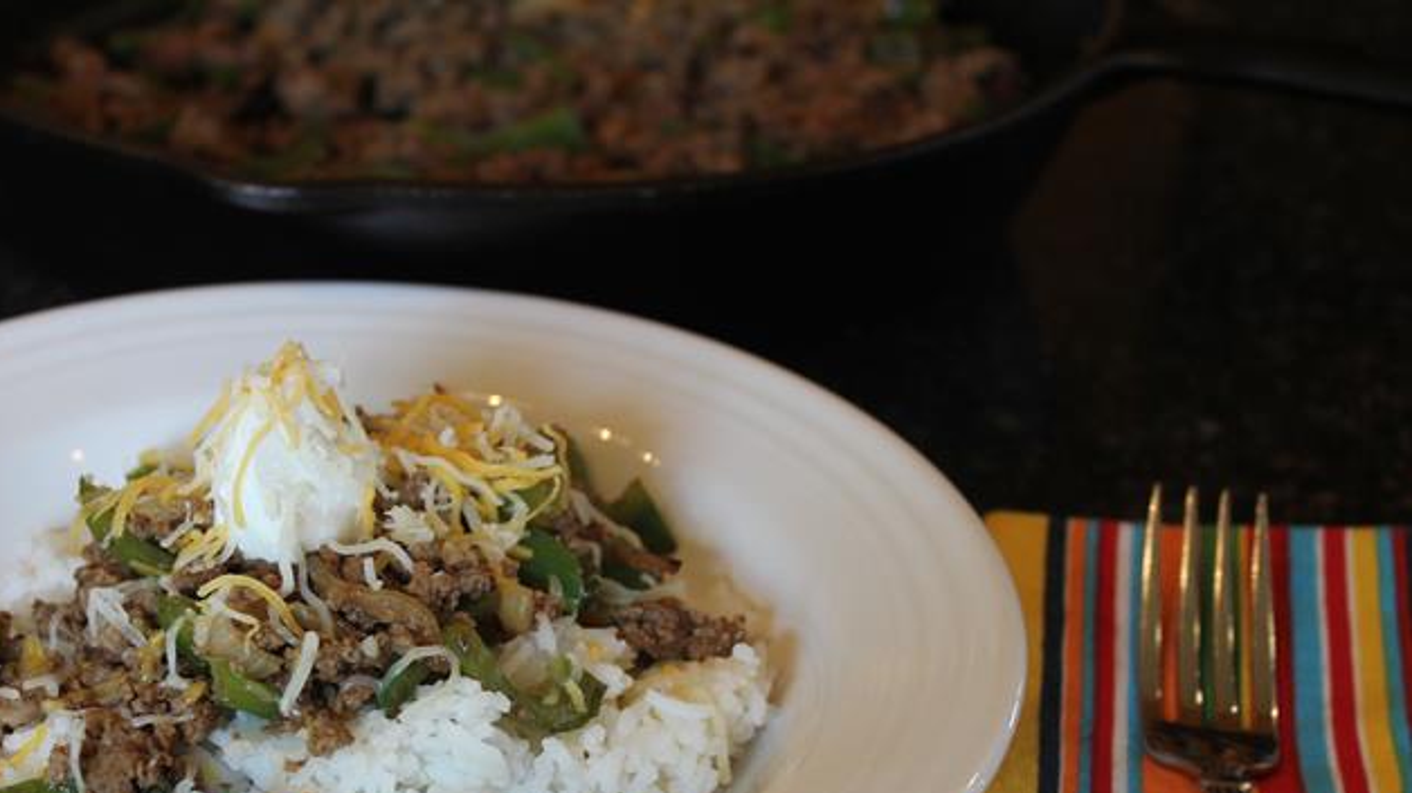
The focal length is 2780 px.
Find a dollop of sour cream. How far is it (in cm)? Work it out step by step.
Position in the image: (286, 459)
Edge pixels: (277, 353), (300, 555)
Size in pixels = sqrt((300 - 277)^2 + (555 - 353)^2) = 203 px
Physical size ≈ 3.7 cm
Depth = focal length * physical size / size in pixels = 2780 * 3.7 / 203 = 50.7 cm
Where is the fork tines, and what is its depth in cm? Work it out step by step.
Position in the image: (1210, 623)
Edge pixels: (1195, 488), (1215, 722)
Size in pixels = sqrt((1215 - 1195)^2 + (722 - 488)^2) = 235 px
Physical size ≈ 4.7 cm
Depth = focal length * physical size / size in pixels = 2780 * 4.7 / 235 = 55.6 cm
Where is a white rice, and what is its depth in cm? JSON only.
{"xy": [453, 762], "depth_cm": 50.1}
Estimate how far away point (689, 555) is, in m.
0.58
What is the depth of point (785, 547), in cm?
55.5
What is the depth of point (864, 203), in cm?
63.3
